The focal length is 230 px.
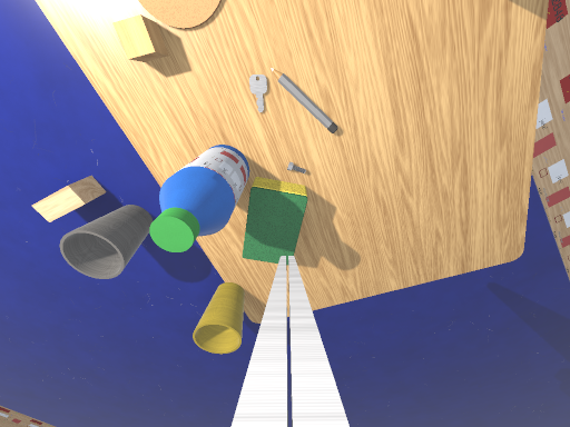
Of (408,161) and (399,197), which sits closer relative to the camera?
(408,161)

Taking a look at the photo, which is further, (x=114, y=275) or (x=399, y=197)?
(x=399, y=197)

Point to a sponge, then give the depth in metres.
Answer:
(274,219), 0.282 metres

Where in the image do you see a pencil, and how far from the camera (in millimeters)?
(305,100), 250 millimeters

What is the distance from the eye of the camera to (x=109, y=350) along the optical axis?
481mm

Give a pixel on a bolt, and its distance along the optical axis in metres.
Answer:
(295, 168), 0.288 metres

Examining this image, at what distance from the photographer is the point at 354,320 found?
425mm

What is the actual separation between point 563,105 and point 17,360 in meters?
1.776

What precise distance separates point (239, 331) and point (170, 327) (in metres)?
0.203

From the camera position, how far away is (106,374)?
0.521 metres

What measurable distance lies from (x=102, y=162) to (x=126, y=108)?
0.081m

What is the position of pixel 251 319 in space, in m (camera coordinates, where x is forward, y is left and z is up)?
(0.428, 0.062, -0.194)

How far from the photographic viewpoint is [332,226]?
1.092 ft

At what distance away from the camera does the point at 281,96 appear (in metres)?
0.257

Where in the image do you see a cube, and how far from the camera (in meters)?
(140, 39), 0.213 meters

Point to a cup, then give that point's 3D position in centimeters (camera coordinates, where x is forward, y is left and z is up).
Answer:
[99,252], at (29.5, 23.3, -5.0)

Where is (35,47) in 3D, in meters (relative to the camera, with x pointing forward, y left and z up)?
(0.240, 0.256, 0.171)

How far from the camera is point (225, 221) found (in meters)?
0.206

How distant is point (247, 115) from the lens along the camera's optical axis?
0.874ft

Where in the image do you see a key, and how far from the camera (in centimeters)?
(258, 89), 25.1 centimeters

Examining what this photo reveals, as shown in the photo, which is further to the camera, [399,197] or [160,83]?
[399,197]

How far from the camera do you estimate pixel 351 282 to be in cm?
38.2

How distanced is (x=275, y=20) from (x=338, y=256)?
299 mm
